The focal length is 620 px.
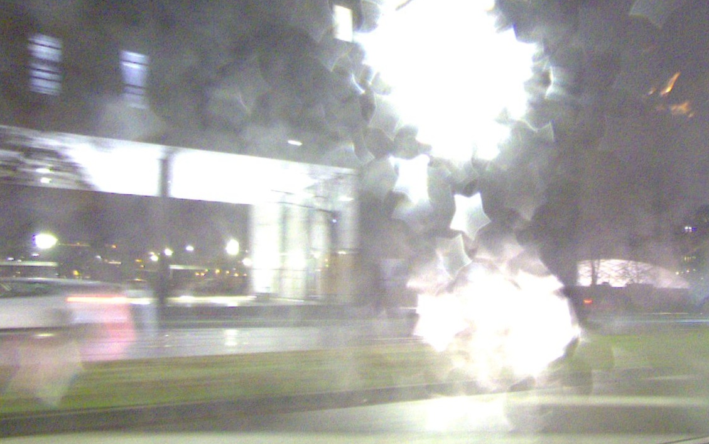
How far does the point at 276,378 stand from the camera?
761 centimetres

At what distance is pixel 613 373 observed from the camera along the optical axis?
917cm

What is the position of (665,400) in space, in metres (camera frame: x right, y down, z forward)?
(3.93, 2.15, 7.37)

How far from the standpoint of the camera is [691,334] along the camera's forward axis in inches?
568

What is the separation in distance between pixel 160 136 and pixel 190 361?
2084cm

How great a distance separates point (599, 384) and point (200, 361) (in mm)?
5882

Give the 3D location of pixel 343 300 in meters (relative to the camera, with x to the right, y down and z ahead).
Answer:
(-0.15, 1.05, 8.61)

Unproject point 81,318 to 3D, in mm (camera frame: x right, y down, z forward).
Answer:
(-7075, 2458, 16591)

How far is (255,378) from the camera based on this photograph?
25.2ft

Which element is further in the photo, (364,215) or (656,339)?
(364,215)

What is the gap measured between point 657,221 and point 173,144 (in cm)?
2535

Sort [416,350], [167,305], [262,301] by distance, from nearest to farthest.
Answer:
1. [416,350]
2. [167,305]
3. [262,301]

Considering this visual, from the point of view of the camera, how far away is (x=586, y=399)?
7.42 m

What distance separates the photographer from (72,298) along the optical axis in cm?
1654

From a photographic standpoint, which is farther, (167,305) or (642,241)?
(642,241)

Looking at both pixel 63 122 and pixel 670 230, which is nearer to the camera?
pixel 63 122

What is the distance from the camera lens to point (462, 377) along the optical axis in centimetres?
800

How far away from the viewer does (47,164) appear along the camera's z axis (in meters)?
20.1

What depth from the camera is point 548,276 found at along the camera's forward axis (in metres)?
38.4

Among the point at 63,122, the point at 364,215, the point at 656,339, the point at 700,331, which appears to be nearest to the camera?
the point at 656,339

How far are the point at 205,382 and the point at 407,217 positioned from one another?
27.0 metres

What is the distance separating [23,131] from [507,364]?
18252 millimetres

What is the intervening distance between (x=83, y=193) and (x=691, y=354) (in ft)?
62.6
